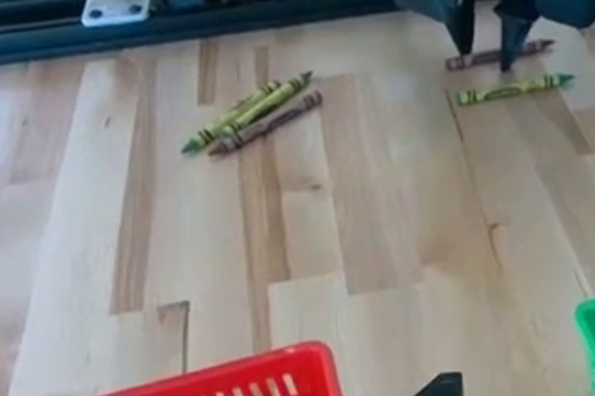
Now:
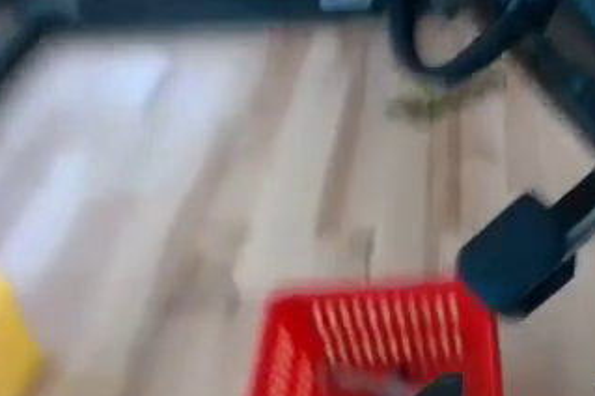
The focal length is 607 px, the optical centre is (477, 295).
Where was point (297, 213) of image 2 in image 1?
[86, 288]
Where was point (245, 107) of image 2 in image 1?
[1, 163]
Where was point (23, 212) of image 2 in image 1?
out of view
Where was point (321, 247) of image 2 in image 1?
[122, 326]
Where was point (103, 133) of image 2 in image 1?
out of view
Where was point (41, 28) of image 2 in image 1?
out of view
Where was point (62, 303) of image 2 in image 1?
out of view
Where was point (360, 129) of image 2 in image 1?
[155, 173]
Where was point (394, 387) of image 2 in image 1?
out of view
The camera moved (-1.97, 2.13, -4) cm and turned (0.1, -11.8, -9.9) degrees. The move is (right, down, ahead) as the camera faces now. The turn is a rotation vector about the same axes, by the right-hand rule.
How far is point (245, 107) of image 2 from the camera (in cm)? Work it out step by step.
In image 1: (1, 163)
Lens distortion: too large to triangulate
Depth ≈ 49.5 cm
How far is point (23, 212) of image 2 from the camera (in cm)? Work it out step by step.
In image 1: out of view, so can't triangulate
Depth ≈ 43.4 cm
